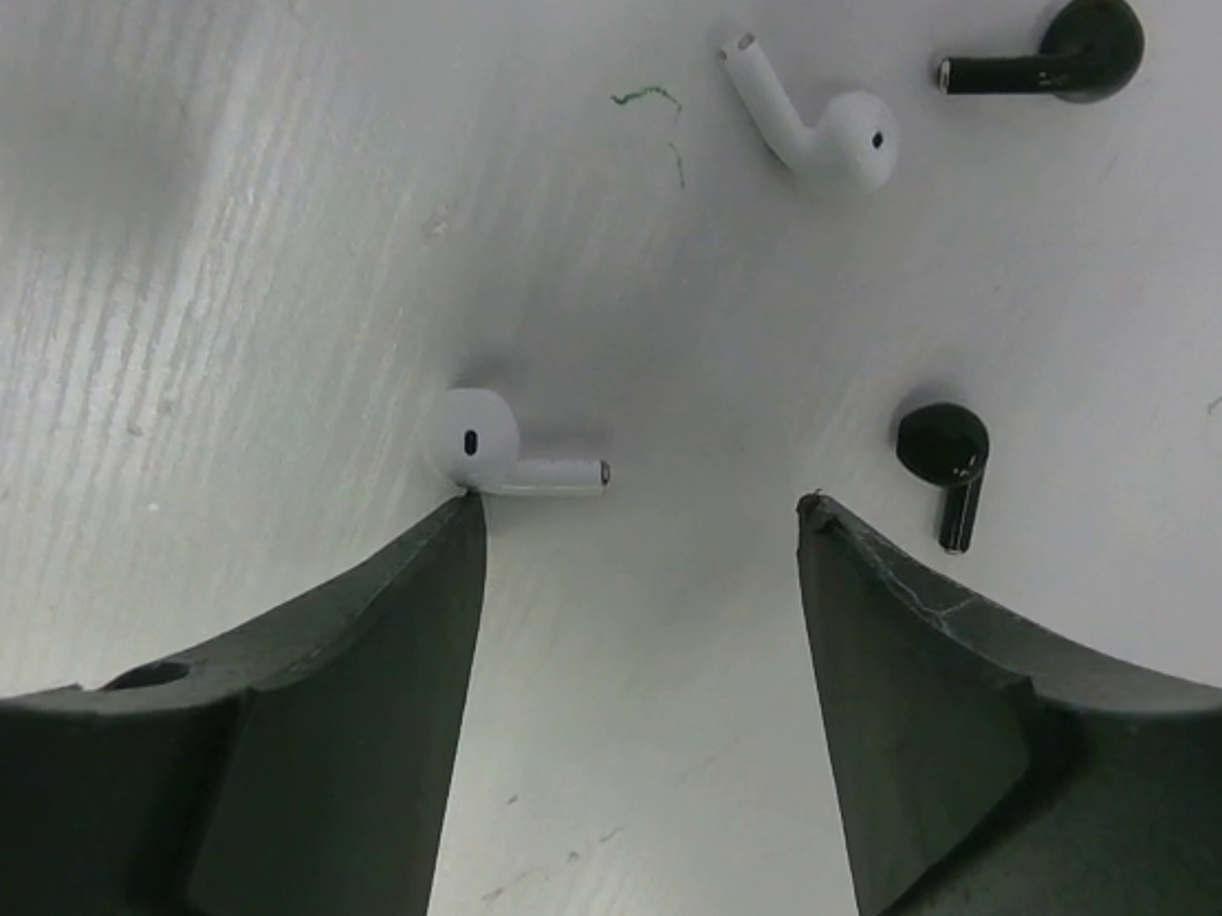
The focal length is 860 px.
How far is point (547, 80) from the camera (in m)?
0.131
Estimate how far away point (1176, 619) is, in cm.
19.2
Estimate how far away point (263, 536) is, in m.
0.146
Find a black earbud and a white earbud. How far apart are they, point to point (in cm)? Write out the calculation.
Black earbud: at (943, 439), depth ≈ 15.6 cm
White earbud: at (472, 432), depth ≈ 14.4 cm
Difference across the image ≈ 8.3 cm
Depth difference = 15.6 - 14.4 = 1.2 cm
Straight-line distance = √(difference across the image² + depth difference²) = √(8.3² + 1.2²) = 8.4 cm
